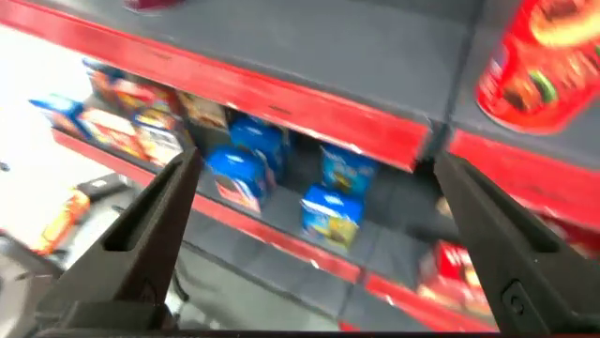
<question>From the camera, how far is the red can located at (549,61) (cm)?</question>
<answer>18.9 centimeters</answer>
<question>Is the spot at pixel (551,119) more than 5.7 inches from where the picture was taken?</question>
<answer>yes</answer>
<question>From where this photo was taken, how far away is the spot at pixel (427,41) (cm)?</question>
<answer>29.1 centimeters</answer>
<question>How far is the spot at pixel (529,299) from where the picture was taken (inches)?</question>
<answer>2.9 inches</answer>
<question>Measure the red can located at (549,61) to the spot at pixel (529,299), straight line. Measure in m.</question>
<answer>0.181 meters</answer>
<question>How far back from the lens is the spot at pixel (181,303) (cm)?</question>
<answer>109.7 centimeters</answer>
